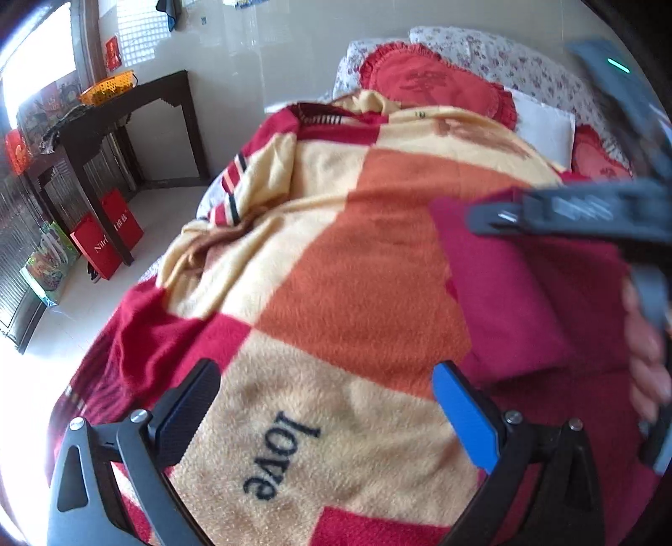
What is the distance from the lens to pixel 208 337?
148 millimetres

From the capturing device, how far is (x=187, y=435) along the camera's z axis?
7.3cm

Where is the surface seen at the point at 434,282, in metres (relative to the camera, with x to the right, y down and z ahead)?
(0.079, -0.003, 0.173)

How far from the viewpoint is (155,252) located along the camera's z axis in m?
1.093

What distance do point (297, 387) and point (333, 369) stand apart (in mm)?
23

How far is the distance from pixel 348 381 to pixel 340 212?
0.139 meters

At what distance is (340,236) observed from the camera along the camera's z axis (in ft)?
0.634

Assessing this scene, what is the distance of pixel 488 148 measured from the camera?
23.8 centimetres

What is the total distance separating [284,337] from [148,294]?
0.374 ft

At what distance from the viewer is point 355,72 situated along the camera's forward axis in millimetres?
592

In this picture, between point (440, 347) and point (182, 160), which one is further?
point (182, 160)

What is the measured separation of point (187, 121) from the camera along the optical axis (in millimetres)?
1146

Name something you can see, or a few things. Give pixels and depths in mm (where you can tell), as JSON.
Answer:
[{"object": "dark wooden side table", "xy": [122, 105]}, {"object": "red paper bag", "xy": [105, 235], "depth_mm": 866}, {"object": "fuzzy blanket", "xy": [357, 261], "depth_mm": 179}]

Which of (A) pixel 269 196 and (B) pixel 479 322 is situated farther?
(A) pixel 269 196

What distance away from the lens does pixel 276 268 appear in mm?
176

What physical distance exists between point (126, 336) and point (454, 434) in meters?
0.216

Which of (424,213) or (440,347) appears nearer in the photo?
(440,347)

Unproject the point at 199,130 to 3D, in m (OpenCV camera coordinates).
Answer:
(-0.774, -0.971, 1.240)
